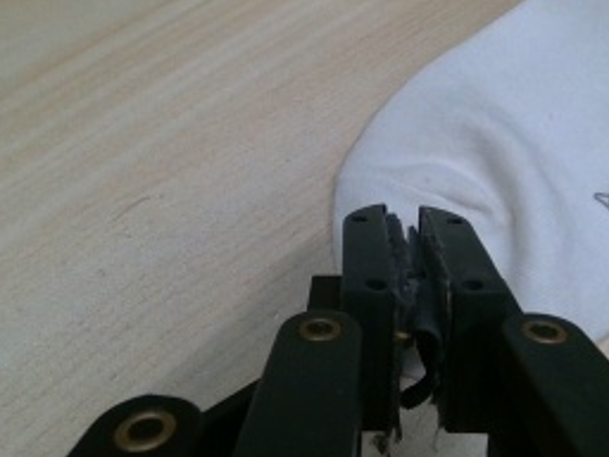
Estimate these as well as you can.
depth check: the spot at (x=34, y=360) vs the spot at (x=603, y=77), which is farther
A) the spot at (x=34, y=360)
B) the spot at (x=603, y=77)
B) the spot at (x=603, y=77)
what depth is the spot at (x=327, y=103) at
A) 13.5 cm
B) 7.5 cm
A) 13.5 cm
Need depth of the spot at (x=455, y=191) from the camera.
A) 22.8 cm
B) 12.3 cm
B) 12.3 cm
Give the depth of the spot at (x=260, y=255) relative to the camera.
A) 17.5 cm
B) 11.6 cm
B) 11.6 cm
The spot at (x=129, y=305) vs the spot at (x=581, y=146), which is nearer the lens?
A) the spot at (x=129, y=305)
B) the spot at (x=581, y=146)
A) the spot at (x=129, y=305)
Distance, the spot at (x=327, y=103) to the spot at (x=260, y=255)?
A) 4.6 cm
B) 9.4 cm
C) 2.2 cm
A) 4.6 cm
